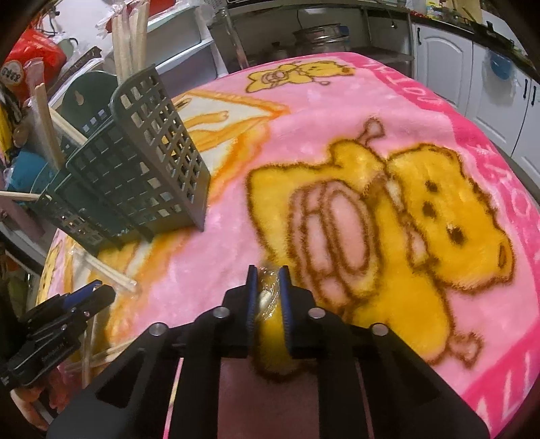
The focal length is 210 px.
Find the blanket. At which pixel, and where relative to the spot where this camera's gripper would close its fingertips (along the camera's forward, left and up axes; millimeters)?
[337, 111], offset (54, -71, 150)

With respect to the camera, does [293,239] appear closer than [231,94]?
Yes

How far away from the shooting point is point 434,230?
10.5 centimetres

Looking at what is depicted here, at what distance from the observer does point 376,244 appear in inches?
4.50

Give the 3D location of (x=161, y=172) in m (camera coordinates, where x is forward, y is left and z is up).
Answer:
(0.114, 0.066, 0.031)

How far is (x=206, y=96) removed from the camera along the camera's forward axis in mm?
374

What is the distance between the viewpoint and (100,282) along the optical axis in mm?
156

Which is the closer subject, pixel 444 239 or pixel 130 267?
pixel 444 239

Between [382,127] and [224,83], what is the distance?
39.3 cm

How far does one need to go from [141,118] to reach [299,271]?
0.437 feet

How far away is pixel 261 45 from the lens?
77.7 centimetres

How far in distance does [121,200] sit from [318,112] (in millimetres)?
199

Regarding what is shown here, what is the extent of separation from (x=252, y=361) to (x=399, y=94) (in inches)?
13.47

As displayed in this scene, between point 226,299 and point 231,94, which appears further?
point 231,94

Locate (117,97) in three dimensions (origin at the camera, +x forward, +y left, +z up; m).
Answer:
(0.073, 0.079, 0.066)

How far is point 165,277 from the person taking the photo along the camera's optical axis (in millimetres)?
142

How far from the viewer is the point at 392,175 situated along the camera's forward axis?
13.7 centimetres

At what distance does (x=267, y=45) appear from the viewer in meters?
0.778
